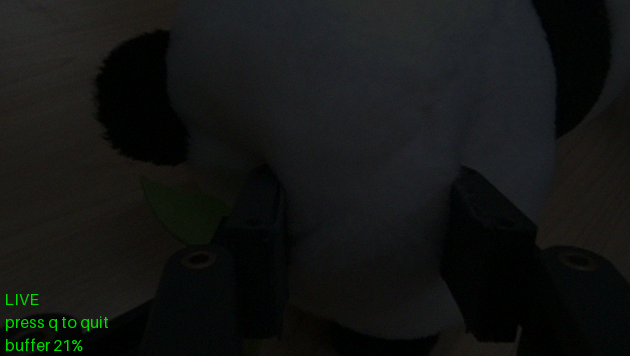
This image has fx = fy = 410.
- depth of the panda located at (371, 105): 8.4 centimeters
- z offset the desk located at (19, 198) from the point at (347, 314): 4.0 centimeters
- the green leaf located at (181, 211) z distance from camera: 11.9 centimeters
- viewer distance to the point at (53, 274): 13.2 centimeters
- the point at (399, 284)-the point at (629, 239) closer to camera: The point at (399, 284)
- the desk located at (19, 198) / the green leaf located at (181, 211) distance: 6.9 centimeters
